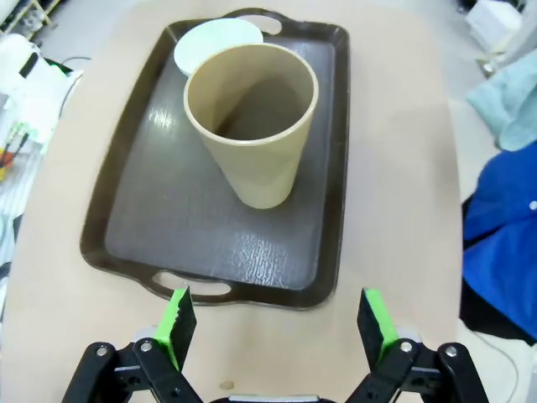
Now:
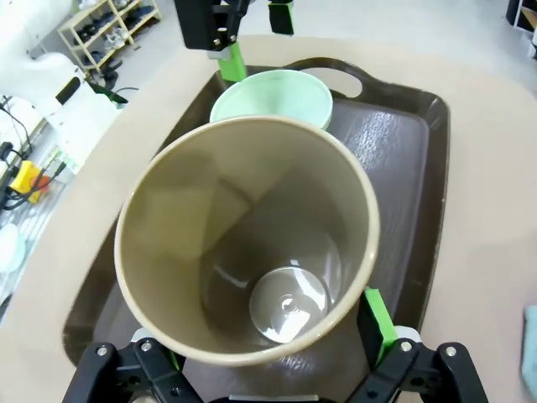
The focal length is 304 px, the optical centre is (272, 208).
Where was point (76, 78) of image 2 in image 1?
[35, 53]
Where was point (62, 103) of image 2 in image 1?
[25, 77]
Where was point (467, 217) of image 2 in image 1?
[370, 105]
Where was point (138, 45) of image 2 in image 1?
[55, 24]
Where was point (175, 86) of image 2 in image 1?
[128, 45]
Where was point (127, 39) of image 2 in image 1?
[44, 20]
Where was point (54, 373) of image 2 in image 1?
[73, 294]
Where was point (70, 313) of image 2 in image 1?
[84, 228]
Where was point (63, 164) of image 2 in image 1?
[26, 134]
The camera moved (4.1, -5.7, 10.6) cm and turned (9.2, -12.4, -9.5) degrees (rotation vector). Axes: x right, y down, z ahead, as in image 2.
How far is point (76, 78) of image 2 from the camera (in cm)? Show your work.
Same point in image 1: (35, 53)
Lens distortion: too large to triangulate
Depth ≈ 43.3 cm
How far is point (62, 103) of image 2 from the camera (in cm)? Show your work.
Same point in image 1: (25, 77)
Lens distortion: too large to triangulate
Depth ≈ 42.9 cm
